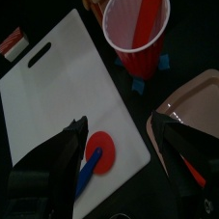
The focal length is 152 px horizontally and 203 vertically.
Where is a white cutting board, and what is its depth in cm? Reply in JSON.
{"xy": [65, 86], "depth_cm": 35.7}
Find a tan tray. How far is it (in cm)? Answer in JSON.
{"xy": [205, 105], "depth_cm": 25.4}
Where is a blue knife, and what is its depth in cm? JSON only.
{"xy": [86, 176], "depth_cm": 26.7}
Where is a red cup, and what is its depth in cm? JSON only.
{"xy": [134, 23], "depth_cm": 28.0}
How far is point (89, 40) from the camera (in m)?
0.373
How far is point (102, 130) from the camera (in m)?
0.297
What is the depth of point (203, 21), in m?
0.300
